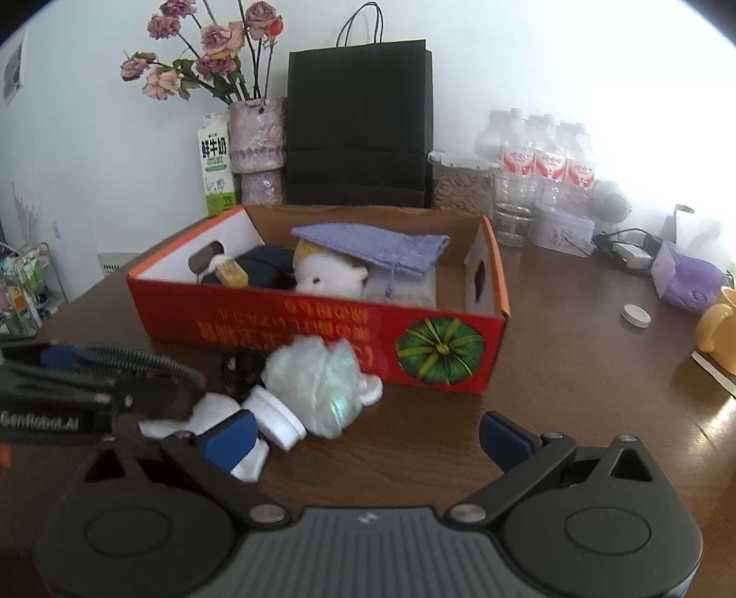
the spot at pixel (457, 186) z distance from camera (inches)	20.2
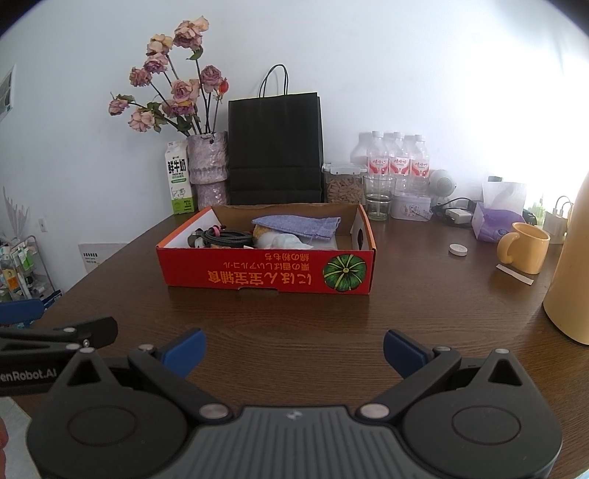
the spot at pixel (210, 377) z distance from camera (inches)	10.4
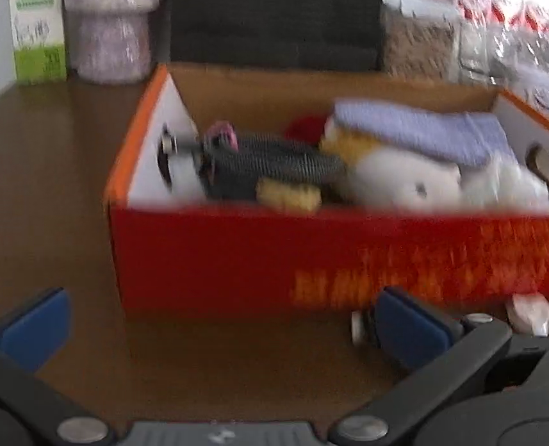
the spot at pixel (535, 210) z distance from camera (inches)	8.9
